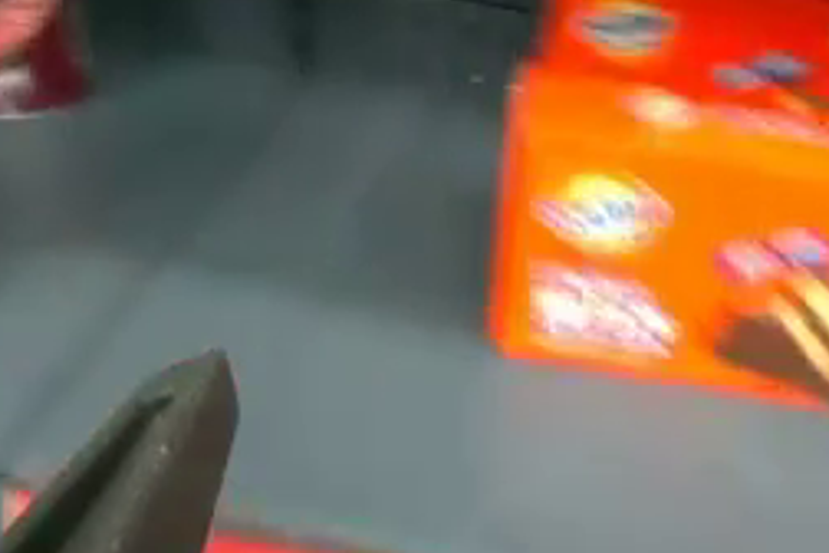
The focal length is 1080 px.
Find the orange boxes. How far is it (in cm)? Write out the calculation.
Position in the image: (764, 248)
Edge pixels: (746, 388), (790, 112)
Span in pixels = √((790 − 746)² + (388 − 112)²) = 279 px
Actual span ≈ 9.6 cm
Distance from the camera = focal length × actual span / span in pixels = 1080 × 9.6 / 279 = 37.2 cm
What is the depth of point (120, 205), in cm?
43.0
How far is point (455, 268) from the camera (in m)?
0.420
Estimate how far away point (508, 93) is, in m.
0.502
